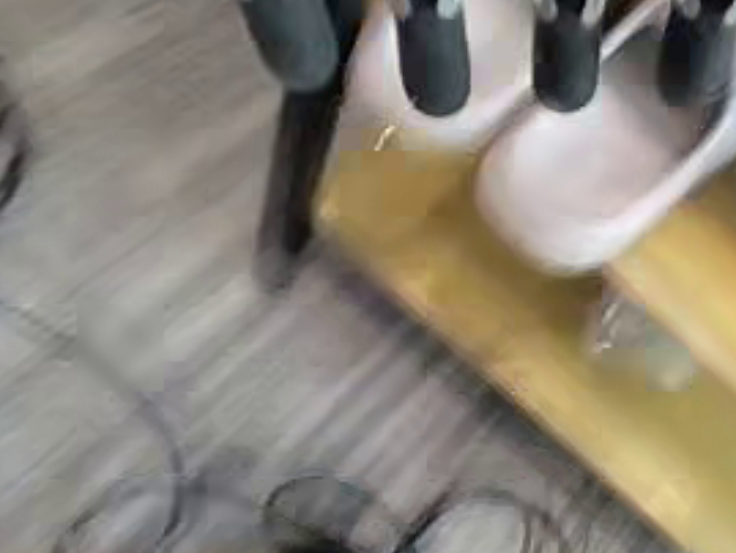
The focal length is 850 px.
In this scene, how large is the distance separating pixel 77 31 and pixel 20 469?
1.225 ft

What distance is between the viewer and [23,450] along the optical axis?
60.6 cm

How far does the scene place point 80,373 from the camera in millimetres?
643

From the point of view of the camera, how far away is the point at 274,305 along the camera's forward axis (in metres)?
0.716

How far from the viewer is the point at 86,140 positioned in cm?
73.9

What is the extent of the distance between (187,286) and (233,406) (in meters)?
0.103

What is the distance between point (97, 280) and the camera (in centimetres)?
68.3

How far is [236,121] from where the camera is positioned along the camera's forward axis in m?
0.793

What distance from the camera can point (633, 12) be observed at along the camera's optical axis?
1.520 feet

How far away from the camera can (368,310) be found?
74.0 centimetres

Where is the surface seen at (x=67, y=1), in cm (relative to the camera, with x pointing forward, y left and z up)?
(79.6, 23.7, 21.8)

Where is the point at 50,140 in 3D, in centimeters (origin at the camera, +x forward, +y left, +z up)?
(72.8, 23.4, 9.7)

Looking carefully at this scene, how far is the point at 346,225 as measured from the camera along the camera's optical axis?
2.138 feet

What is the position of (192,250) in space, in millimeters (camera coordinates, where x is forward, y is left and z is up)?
(719, 134, 17)
